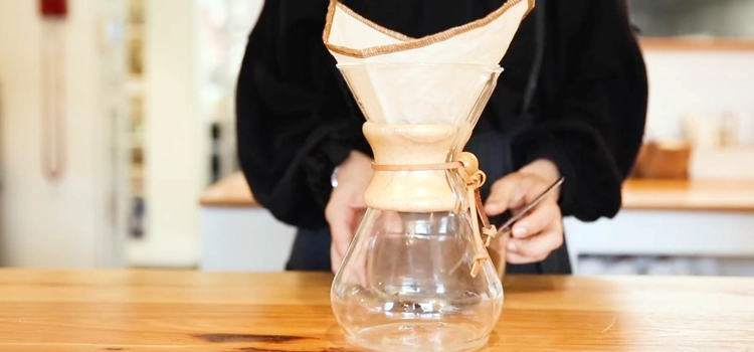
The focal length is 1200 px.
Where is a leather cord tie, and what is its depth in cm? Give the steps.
Position in the image: (472, 194)
Edges: (439, 164), (489, 258)
Size in pixels = sqrt((489 - 439)^2 + (258 - 164)^2) = 106 px
Actual size ≈ 8.3 cm
Distance from the camera = focal length * actual size / size in pixels = 1200 * 8.3 / 106 = 94.0 cm
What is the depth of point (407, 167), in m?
0.912
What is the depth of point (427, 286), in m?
0.938
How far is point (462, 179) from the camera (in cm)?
93.6
